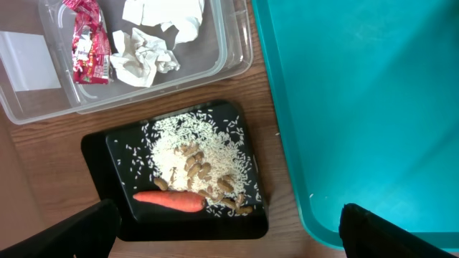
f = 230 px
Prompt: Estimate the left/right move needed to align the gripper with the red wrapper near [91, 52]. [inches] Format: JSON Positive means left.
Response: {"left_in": 8}

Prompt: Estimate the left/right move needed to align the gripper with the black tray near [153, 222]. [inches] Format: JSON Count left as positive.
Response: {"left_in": 5}

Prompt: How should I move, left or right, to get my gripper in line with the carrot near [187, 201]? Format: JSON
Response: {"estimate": "left"}

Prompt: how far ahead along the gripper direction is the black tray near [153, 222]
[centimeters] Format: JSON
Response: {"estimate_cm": 22}

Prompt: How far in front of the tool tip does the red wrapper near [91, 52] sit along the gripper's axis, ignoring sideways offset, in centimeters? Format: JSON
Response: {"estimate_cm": 27}

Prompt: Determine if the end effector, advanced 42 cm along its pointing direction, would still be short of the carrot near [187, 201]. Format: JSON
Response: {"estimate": false}

